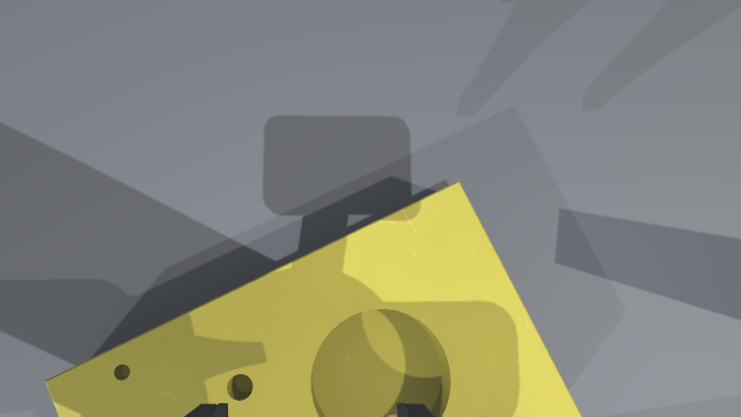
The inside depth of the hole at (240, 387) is 1.3cm.
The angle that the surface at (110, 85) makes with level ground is 0°.
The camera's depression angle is 80°.
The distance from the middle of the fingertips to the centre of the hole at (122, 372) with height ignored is 5.5cm.
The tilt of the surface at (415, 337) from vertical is 90°.
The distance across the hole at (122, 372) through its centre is 0.4cm.
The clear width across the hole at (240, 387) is 0.7cm.
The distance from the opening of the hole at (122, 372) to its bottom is 0.6cm.
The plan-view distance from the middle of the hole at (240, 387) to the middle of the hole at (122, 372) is 3.3cm.
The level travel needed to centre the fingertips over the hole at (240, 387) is 2.2cm.
